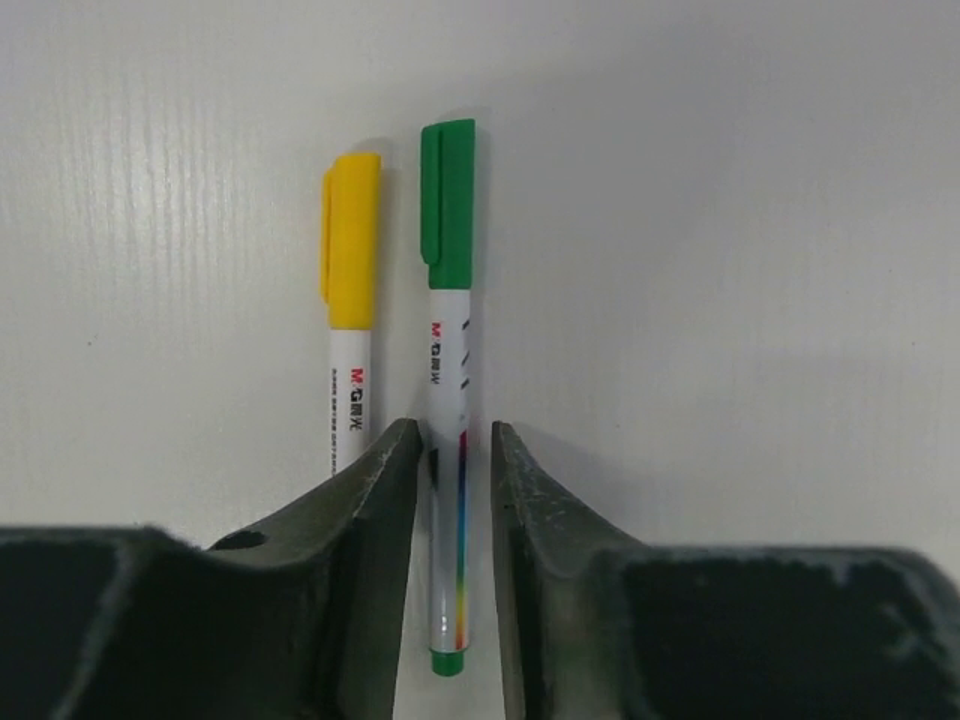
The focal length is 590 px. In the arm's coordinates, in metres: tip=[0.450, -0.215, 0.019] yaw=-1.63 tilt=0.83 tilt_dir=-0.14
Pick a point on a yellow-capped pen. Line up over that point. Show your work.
Yellow-capped pen: pixel (353, 377)
Going straight down, the gripper lands at: (481, 434)
Error right in the picture ≈ -0.032 m
Error up in the picture ≈ 0.015 m
Picture right, in the arm's axes = (cos(yaw), sin(yaw)) = (cos(-1.63), sin(-1.63)) = (-0.059, -0.998)
Picture up, in the arm's axes = (-sin(yaw), cos(yaw)) = (0.998, -0.059)
Move = error right * picture right + error up * picture up = -0.032 * (-0.059, -0.998) + 0.015 * (0.998, -0.059) = (0.017, 0.031) m
Goal = tip + move = (0.450, -0.215) + (0.017, 0.031) = (0.467, -0.184) m
Distance to move = sqrt(0.017^2 + 0.031^2) = 0.035 m
Lined up before moving (within 0.02 m)? 0.035 >= 0.02, so no
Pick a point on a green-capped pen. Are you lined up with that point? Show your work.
Green-capped pen: pixel (447, 345)
Going straight down, the gripper lands at: (481, 434)
Error right in the picture ≈ -0.009 m
Error up in the picture ≈ 0.023 m
Picture right, in the arm's axes = (cos(yaw), sin(yaw)) = (cos(-1.63), sin(-1.63)) = (-0.059, -0.998)
Picture up, in the arm's axes = (-sin(yaw), cos(yaw)) = (0.998, -0.059)
Move = error right * picture right + error up * picture up = -0.009 * (-0.059, -0.998) + 0.023 * (0.998, -0.059) = (0.023, 0.008) m
Goal = tip + move = (0.450, -0.215) + (0.023, 0.008) = (0.473, -0.207) m
Distance to move = sqrt(0.023^2 + 0.008^2) = 0.024 m
Lined up (within 0.02 m)? 0.024 >= 0.02, so no
